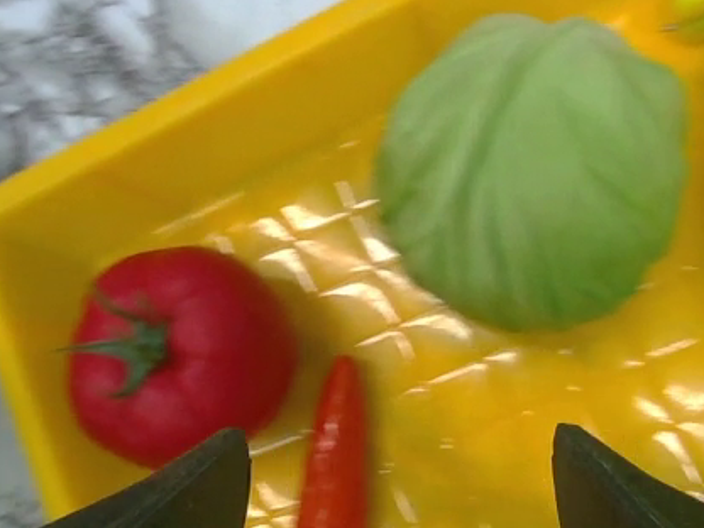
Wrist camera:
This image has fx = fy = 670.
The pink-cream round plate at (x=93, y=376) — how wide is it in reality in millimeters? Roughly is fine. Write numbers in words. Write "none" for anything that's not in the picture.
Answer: none
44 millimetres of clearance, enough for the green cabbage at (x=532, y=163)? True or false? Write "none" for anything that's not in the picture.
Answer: False
